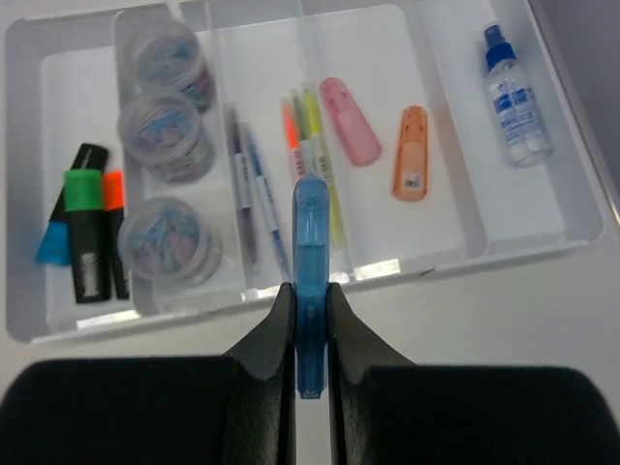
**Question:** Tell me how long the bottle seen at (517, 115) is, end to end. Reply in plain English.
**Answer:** Around 5.2 inches, longest side.

